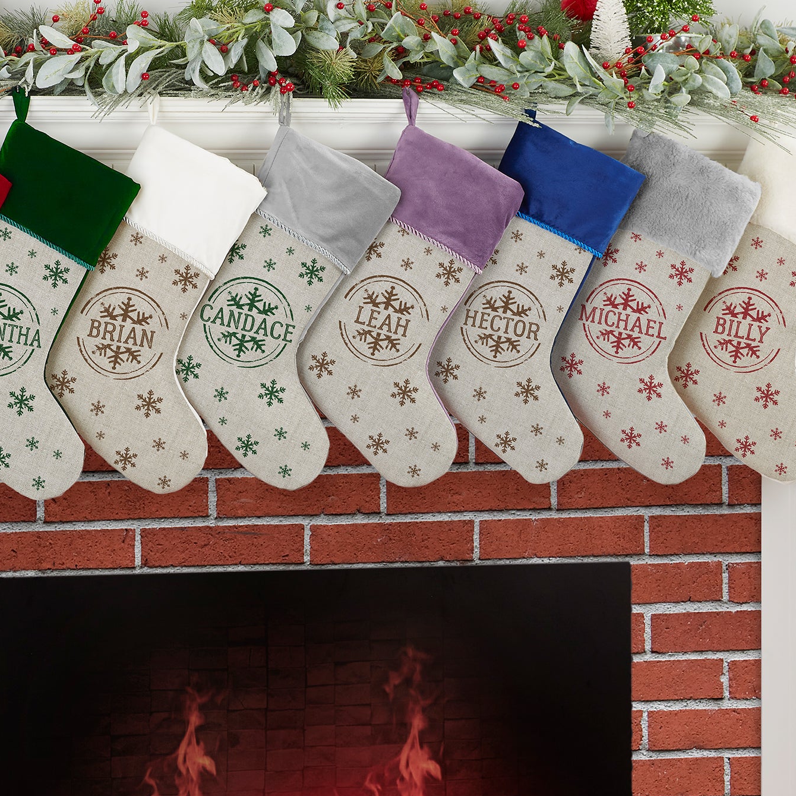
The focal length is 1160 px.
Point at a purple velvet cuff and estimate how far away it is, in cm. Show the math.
Position in the image: (451, 194)
Edge pixels: (399, 139), (496, 242)
Size in pixels = √((496 − 399)² + (242 − 139)²) = 141 px
Real size ≈ 16.9 cm
Distance from the camera = focal length × real size / size in pixels = 1160 × 16.9 / 141 = 139.0 cm
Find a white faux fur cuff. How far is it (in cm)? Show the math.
Position in the image: (190, 198)
Edge pixels: (139, 144), (233, 242)
Size in pixels = √((233 − 139)² + (242 − 144)²) = 136 px
Real size ≈ 15.9 cm
Distance from the camera = focal length × real size / size in pixels = 1160 × 15.9 / 136 = 135.6 cm
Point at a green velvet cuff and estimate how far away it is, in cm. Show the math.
Position in the image: (62, 193)
Edge pixels: (3, 143), (111, 236)
Size in pixels = √((111 − 3)² + (236 − 143)²) = 143 px
Real size ≈ 16.6 cm
Distance from the camera = focal length × real size / size in pixels = 1160 × 16.6 / 143 = 134.7 cm
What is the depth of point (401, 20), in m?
1.394
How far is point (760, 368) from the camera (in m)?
1.438
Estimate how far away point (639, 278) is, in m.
1.433
